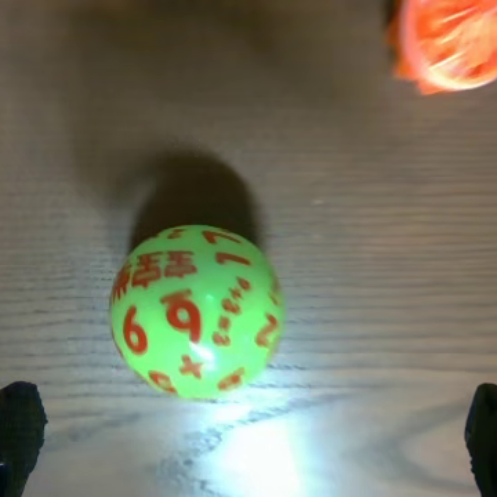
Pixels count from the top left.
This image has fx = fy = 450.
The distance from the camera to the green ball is 6 inches.
